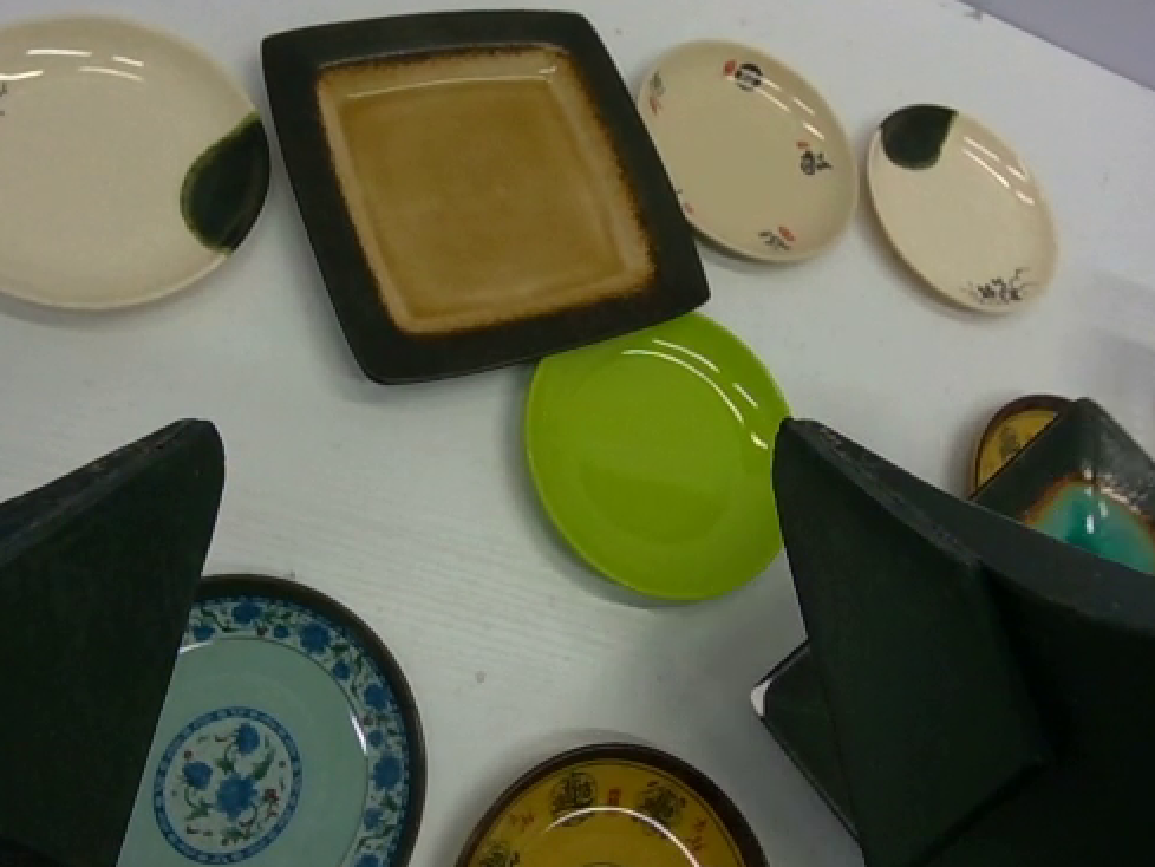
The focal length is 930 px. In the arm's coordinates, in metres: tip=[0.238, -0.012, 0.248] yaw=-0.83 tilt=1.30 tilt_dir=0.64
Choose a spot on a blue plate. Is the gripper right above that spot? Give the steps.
Blue plate: pixel (284, 764)
Spot straight below the gripper: (315, 611)
Gap right in the image: about -0.006 m
Gap up in the image: about -0.057 m
Image right, in the arm's axes = (cos(yaw), sin(yaw)) = (cos(-0.83), sin(-0.83)) = (0.675, -0.738)
Image up, in the arm's axes = (-sin(yaw), cos(yaw)) = (0.738, 0.675)
Move = gap right * image right + gap up * image up = -0.006 * (0.675, -0.738) + (-0.057) * (0.738, 0.675) = (-0.046, -0.034) m
Target = tip + move = (0.238, -0.012) + (-0.046, -0.034) = (0.192, -0.046) m
Distance to move = sqrt((-0.046)^2 + (-0.034)^2) = 0.057 m
Lined up (within 0.02 m)? 0.057 >= 0.02, so no
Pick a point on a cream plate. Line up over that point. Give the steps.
Cream plate: pixel (81, 150)
Spot straight below the gripper: (315, 611)
Gap right in the image: about -0.120 m
Gap up in the image: about 0.196 m
Image right, in the arm's axes = (cos(yaw), sin(yaw)) = (cos(-0.83), sin(-0.83)) = (0.675, -0.738)
Image up, in the arm's axes = (-sin(yaw), cos(yaw)) = (0.738, 0.675)
Move = gap right * image right + gap up * image up = -0.120 * (0.675, -0.738) + 0.196 * (0.738, 0.675) = (0.064, 0.221) m
Target = tip + move = (0.238, -0.012) + (0.064, 0.221) = (0.302, 0.209) m
Distance to move = sqrt(0.064^2 + 0.221^2) = 0.230 m
Lined up before moving (within 0.02 m)? 0.230 >= 0.02, so no
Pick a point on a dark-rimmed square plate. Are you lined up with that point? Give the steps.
Dark-rimmed square plate: pixel (485, 194)
Spot straight below the gripper: (315, 611)
Gap right in the image: about 0.070 m
Gap up in the image: about 0.210 m
Image right, in the arm's axes = (cos(yaw), sin(yaw)) = (cos(-0.83), sin(-0.83)) = (0.675, -0.738)
Image up, in the arm's axes = (-sin(yaw), cos(yaw)) = (0.738, 0.675)
Move = gap right * image right + gap up * image up = 0.070 * (0.675, -0.738) + 0.210 * (0.738, 0.675) = (0.202, 0.090) m
Target = tip + move = (0.238, -0.012) + (0.202, 0.090) = (0.440, 0.078) m
Distance to move = sqrt(0.202^2 + 0.090^2) = 0.221 m
Lined up (within 0.02 m)? 0.221 >= 0.02, so no
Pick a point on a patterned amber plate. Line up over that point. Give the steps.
Patterned amber plate: pixel (610, 816)
Spot straight below the gripper: (315, 611)
Gap right in the image: about 0.130 m
Gap up in the image: about -0.078 m
Image right, in the arm's axes = (cos(yaw), sin(yaw)) = (cos(-0.83), sin(-0.83)) = (0.675, -0.738)
Image up, in the arm's axes = (-sin(yaw), cos(yaw)) = (0.738, 0.675)
Move = gap right * image right + gap up * image up = 0.130 * (0.675, -0.738) + (-0.078) * (0.738, 0.675) = (0.030, -0.149) m
Target = tip + move = (0.238, -0.012) + (0.030, -0.149) = (0.268, -0.161) m
Distance to move = sqrt(0.030^2 + (-0.149)^2) = 0.152 m
Lined up before moving (within 0.02 m)? 0.152 >= 0.02, so no
